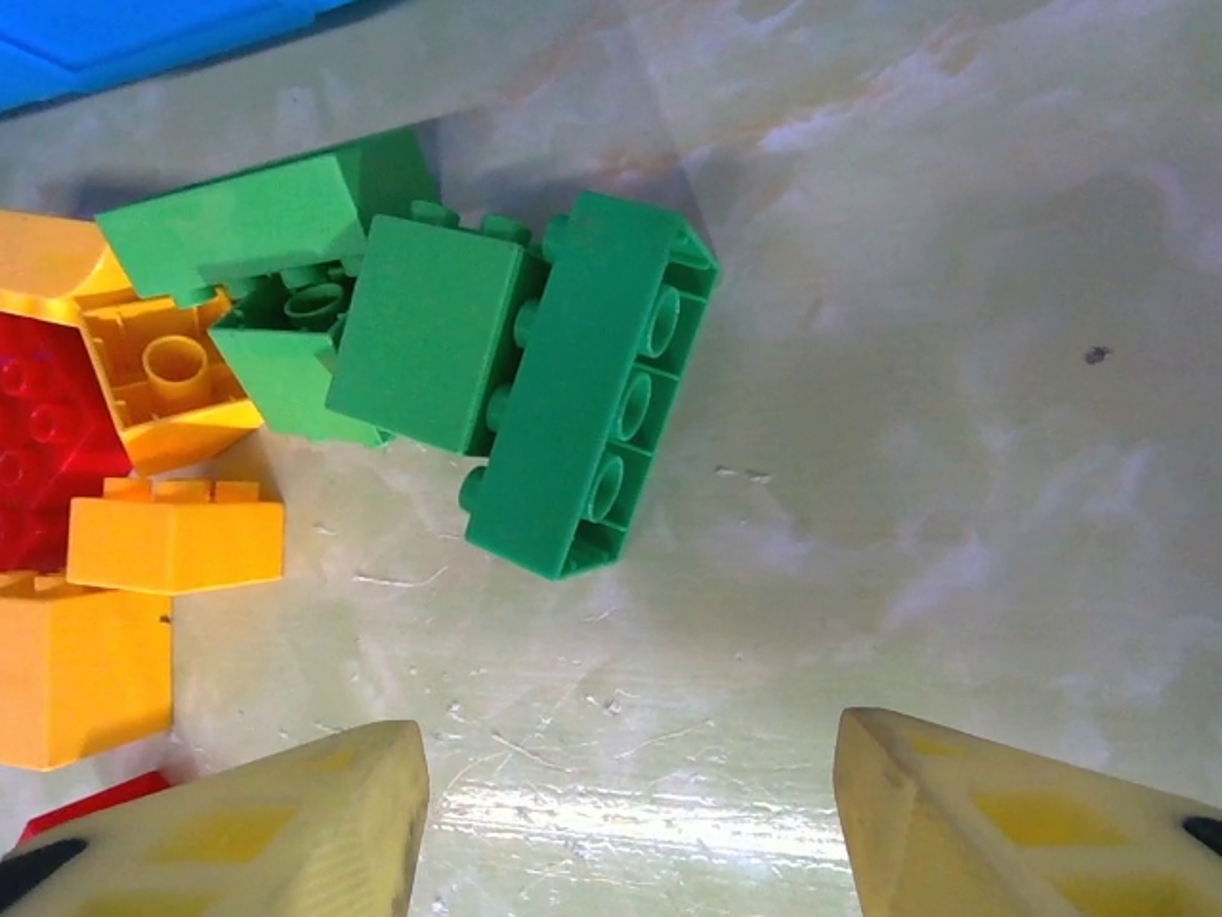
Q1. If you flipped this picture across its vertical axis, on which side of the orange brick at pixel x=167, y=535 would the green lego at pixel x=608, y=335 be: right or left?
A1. Left

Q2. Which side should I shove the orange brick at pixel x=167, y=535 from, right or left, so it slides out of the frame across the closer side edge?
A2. Right

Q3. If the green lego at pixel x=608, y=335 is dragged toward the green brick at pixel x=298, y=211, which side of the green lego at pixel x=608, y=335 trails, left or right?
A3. Right

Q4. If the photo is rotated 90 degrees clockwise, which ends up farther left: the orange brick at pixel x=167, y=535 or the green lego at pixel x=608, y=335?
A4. The orange brick

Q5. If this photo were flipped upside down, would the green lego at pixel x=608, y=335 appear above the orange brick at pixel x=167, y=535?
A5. No

